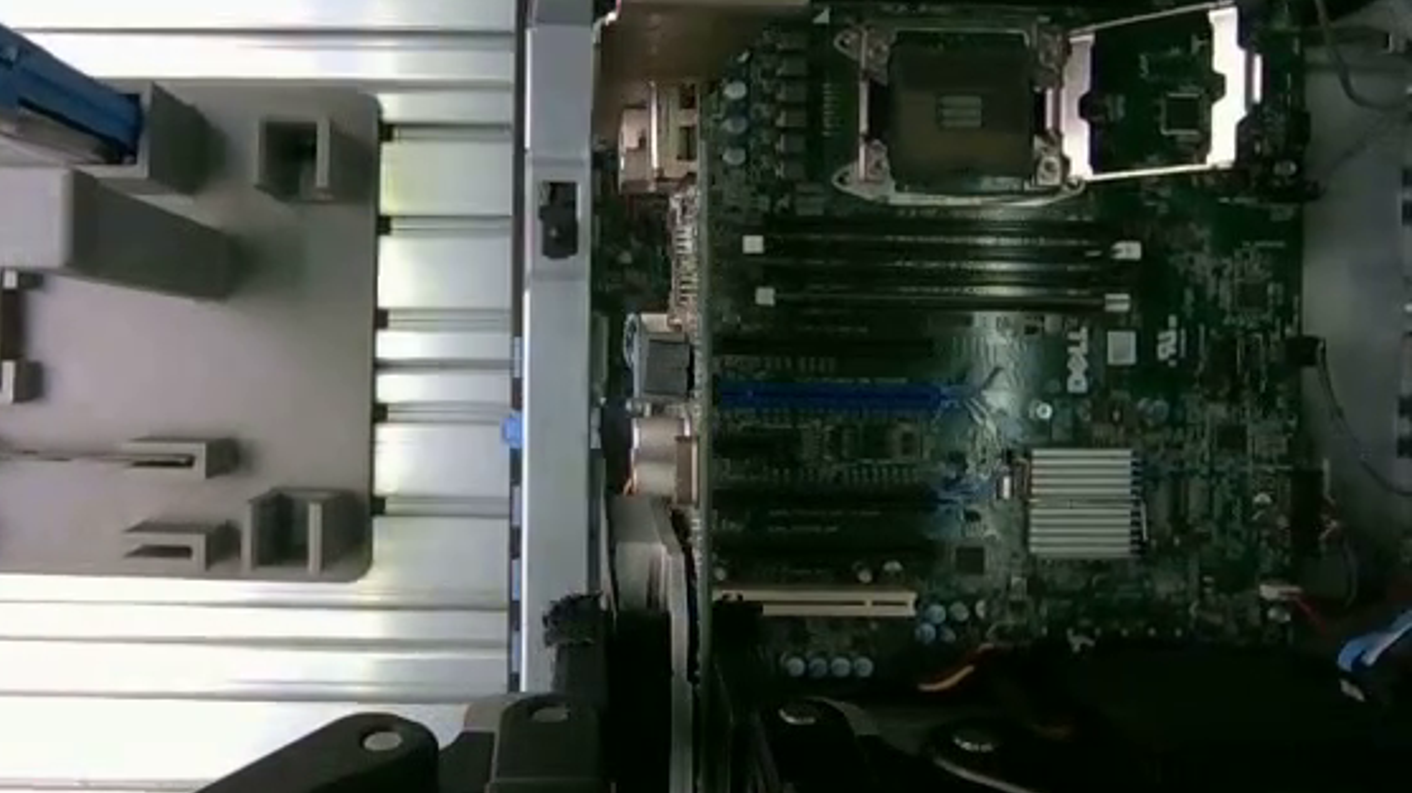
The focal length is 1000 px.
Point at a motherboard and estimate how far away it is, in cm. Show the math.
Pixel: (992, 259)
Endpoints: (977, 9), (1030, 640)
Apparent size = sqrt((1030 - 977)**2 + (640 - 9)**2) = 633 px
Physical size ~ 25.9 cm
Depth = focal length * physical size / apparent size = 1000 * 25.9 / 633 = 40.9 cm
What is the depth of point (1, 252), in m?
0.279
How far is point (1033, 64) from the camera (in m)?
0.403
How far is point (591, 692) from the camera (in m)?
0.119
